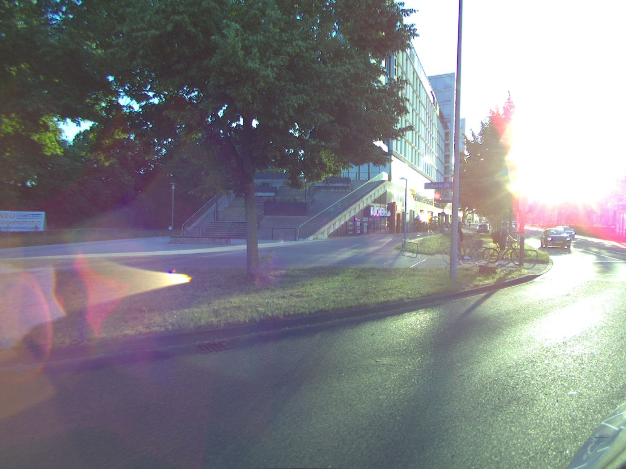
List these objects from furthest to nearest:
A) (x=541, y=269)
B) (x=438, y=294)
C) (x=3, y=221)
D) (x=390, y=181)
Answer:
(x=390, y=181)
(x=3, y=221)
(x=541, y=269)
(x=438, y=294)

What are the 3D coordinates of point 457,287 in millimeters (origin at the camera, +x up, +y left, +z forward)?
(-1224, -3451, 9379)

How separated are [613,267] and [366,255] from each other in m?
9.54

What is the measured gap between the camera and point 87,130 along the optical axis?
1050 cm

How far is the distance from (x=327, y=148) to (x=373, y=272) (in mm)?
4389

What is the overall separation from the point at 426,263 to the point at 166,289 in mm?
10456

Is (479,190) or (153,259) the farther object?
(479,190)

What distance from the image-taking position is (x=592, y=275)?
1299 centimetres

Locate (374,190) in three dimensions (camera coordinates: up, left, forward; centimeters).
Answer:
(476, -683, 4331)

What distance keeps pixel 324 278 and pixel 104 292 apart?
18.4 ft

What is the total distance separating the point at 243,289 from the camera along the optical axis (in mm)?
8992

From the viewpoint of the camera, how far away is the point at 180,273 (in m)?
11.7

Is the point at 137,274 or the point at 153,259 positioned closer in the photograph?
the point at 137,274

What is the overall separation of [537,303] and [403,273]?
4.91 meters

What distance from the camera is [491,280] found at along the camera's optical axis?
1078 cm

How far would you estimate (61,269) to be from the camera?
11640 millimetres

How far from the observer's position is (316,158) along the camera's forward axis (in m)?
14.3

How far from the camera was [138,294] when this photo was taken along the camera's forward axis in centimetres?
824

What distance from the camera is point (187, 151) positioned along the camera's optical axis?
10.8 metres

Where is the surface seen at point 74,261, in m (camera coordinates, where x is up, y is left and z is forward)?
(-0.95, 8.66, 13.86)

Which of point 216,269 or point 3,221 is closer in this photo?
point 216,269

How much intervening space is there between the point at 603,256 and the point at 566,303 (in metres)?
15.7

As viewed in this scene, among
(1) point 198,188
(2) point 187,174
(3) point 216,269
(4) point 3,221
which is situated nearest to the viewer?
(1) point 198,188
